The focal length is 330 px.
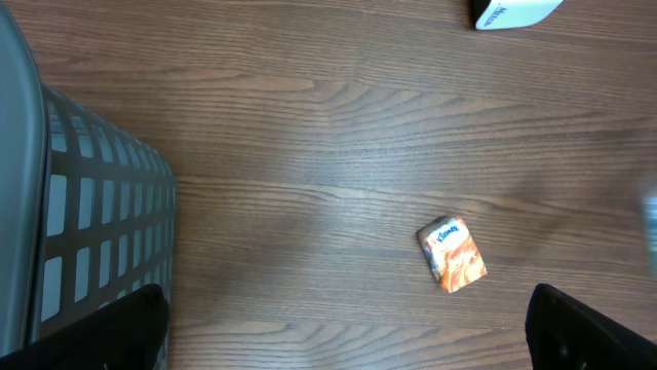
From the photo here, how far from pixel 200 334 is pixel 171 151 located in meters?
0.212

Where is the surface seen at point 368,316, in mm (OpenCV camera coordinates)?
(45, 155, 397)

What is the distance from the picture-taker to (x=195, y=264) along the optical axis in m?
0.380

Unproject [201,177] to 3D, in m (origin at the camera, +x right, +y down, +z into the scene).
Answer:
(-0.147, -0.010, 0.381)

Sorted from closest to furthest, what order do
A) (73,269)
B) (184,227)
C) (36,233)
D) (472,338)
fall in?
(36,233) < (73,269) < (184,227) < (472,338)

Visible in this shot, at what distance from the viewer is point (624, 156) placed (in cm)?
42.9

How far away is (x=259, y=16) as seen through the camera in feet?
1.278

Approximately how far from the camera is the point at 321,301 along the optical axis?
15.45 inches

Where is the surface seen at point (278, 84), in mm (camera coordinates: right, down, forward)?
(-60, -118, 390)

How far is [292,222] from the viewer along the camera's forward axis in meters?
0.390

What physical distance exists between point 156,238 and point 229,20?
260mm

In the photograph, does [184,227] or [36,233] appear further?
[184,227]

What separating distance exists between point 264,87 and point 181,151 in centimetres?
12.0

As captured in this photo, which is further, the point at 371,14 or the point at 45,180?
the point at 371,14

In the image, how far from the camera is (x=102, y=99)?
14.66 inches

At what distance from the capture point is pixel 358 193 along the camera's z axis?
397 millimetres

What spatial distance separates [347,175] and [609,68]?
0.371 metres

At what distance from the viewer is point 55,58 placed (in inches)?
14.52

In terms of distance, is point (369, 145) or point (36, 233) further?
point (369, 145)

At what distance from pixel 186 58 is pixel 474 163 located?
14.38 inches

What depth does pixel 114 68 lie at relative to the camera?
0.374m

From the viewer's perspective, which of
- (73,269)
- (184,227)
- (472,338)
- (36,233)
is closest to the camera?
(36,233)

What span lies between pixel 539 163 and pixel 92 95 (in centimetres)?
53.9
